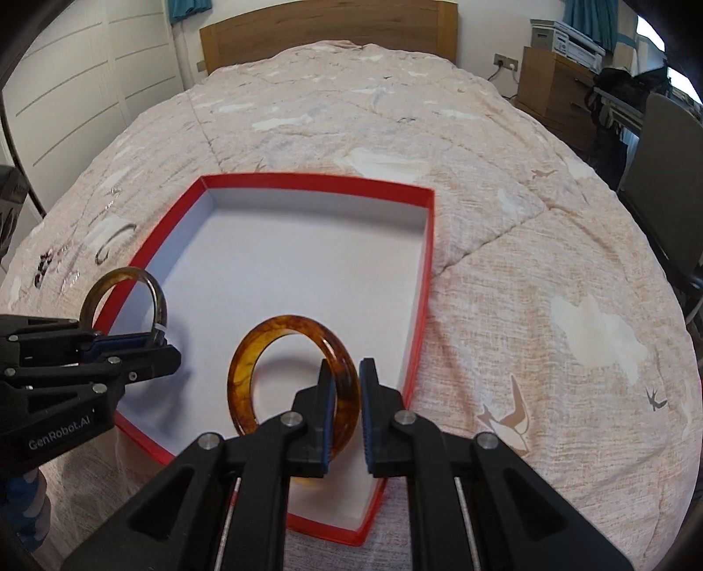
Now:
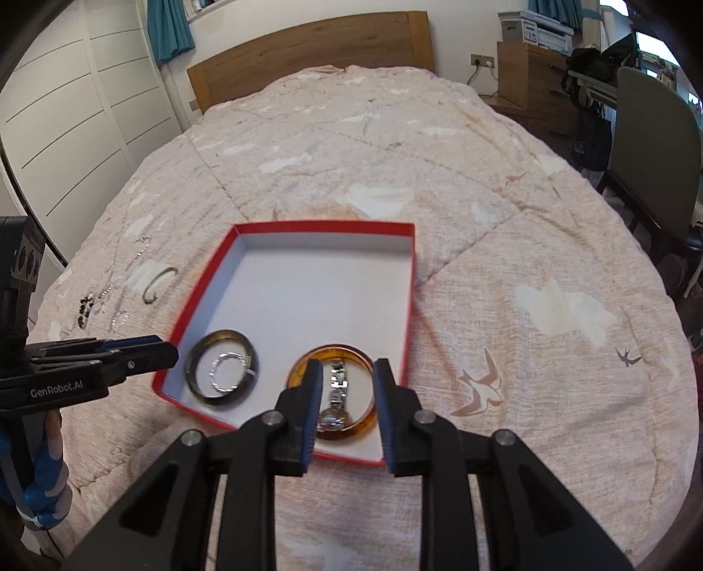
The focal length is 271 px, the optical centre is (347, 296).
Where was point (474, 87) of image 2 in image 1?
[495, 85]
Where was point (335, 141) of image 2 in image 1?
[342, 108]
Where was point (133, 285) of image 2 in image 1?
[90, 242]
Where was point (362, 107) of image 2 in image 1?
[375, 82]
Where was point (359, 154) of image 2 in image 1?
[367, 122]
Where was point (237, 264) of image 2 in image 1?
[200, 224]
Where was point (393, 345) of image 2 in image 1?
[391, 355]
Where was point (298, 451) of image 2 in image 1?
on the gripper
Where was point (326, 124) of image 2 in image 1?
[334, 92]
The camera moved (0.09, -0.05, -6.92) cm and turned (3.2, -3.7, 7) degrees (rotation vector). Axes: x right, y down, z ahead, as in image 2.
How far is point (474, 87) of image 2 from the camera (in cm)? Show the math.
Same point in image 1: (495, 85)
Lens distortion: too large to triangulate
Estimated depth ≈ 121.2 cm
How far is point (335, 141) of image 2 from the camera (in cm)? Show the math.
Same point in image 1: (342, 108)
Lens distortion: too large to triangulate
Estimated depth ≈ 53.1 cm
